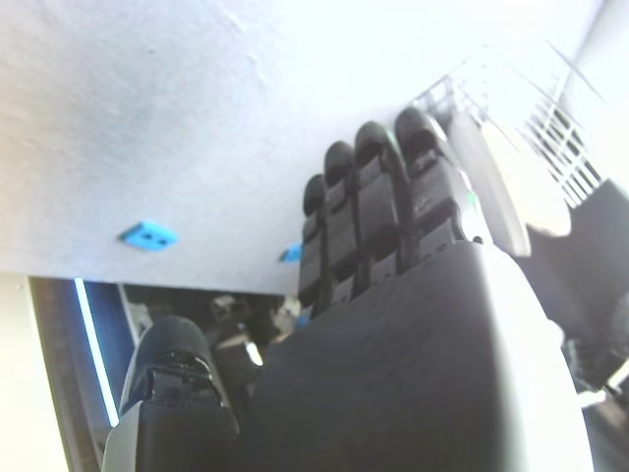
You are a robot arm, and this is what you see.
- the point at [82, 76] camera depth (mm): 169
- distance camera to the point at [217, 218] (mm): 345
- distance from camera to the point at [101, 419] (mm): 442
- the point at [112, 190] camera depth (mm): 245
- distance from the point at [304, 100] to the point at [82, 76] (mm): 145
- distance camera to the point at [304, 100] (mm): 260
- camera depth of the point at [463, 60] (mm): 313
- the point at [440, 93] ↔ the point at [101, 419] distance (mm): 600
